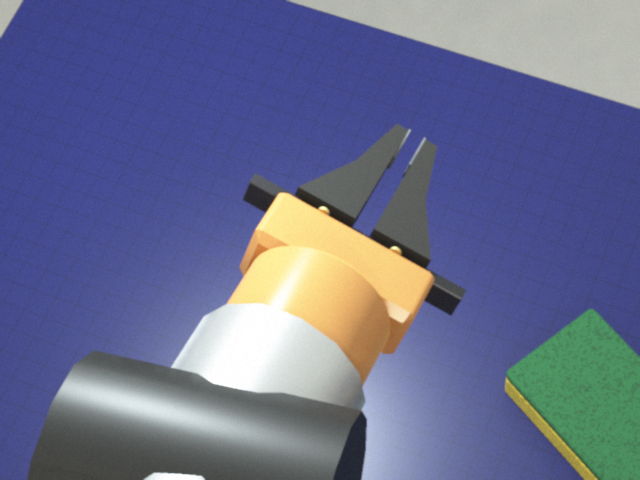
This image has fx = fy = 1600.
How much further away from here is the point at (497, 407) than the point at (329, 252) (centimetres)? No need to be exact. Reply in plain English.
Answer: Looks like 25cm.
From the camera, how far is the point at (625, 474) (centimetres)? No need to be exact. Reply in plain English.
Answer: I'd estimate 85cm.
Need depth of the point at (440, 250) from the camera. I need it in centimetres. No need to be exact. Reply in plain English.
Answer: About 94cm.
